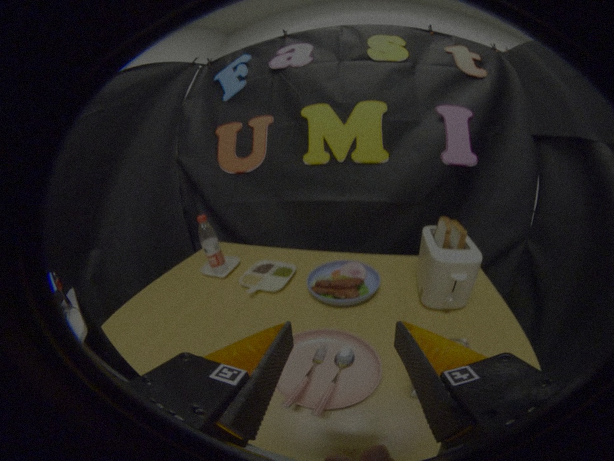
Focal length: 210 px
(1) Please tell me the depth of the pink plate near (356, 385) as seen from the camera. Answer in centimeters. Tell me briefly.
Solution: Estimated at 24.3 centimetres.
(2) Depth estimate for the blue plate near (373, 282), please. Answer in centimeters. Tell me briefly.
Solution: The camera is 54.0 centimetres from the blue plate near (373, 282).
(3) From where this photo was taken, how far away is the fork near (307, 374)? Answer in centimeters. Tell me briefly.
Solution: About 27.8 centimetres.
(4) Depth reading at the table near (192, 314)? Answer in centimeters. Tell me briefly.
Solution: It's roughly 46.3 centimetres from the lens.
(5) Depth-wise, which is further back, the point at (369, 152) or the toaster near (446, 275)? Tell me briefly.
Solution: the point at (369, 152)
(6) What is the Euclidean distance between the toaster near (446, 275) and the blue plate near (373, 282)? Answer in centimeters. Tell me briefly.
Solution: Close to 22.5 centimetres.
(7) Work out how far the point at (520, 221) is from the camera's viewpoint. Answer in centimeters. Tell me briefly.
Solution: 51.2 centimetres.
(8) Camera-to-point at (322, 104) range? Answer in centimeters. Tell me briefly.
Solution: Roughly 68.8 centimetres.
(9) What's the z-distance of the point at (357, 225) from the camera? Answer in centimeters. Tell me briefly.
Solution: Its depth is about 79.6 centimetres.
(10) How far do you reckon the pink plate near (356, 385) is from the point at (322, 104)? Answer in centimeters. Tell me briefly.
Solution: Somewhere around 99.4 centimetres.
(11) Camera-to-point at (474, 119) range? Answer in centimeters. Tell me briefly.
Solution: That's 48.5 centimetres.
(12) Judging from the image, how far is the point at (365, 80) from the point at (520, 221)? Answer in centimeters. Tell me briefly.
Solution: Close to 96.2 centimetres.
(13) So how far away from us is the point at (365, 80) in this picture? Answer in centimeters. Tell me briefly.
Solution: Approximately 59.9 centimetres.
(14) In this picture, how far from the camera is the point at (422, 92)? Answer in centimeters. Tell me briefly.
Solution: Close to 53.9 centimetres.
